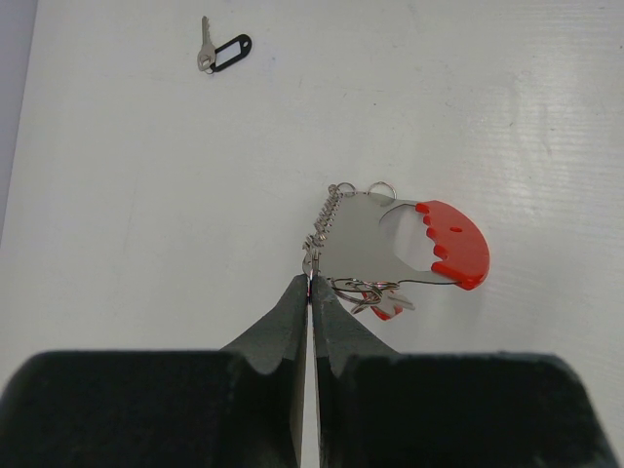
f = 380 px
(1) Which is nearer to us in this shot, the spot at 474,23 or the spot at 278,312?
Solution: The spot at 278,312.
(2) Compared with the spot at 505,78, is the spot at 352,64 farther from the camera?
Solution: Yes.
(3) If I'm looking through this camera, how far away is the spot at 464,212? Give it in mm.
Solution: 253 mm.
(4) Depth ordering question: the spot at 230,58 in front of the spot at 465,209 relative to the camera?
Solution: No.
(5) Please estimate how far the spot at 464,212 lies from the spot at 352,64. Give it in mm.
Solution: 141 mm.
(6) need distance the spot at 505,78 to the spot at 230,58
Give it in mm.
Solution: 232 mm.
